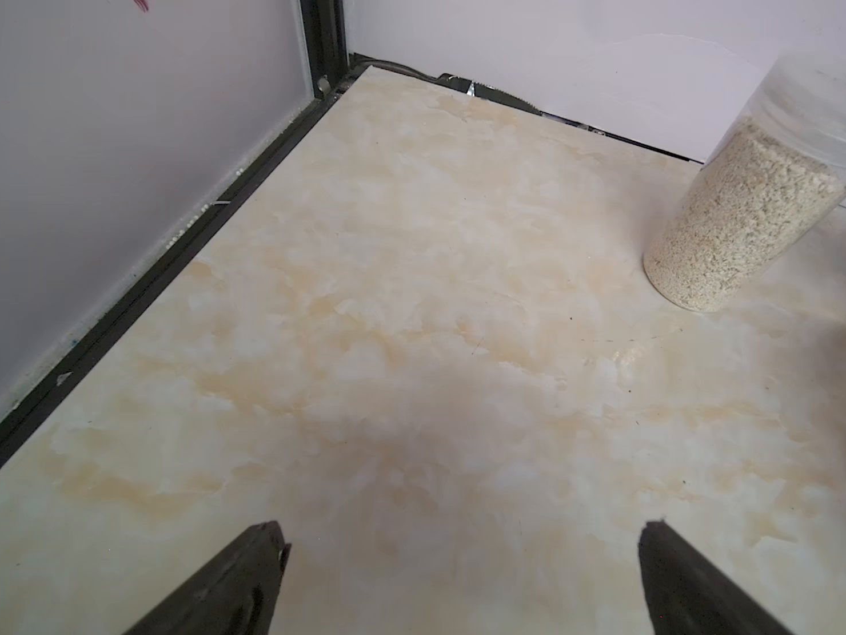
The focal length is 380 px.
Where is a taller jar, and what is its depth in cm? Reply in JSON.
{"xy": [823, 120], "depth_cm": 16.5}
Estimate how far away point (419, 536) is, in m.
0.161
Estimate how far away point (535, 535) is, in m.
0.167
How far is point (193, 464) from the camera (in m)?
0.163
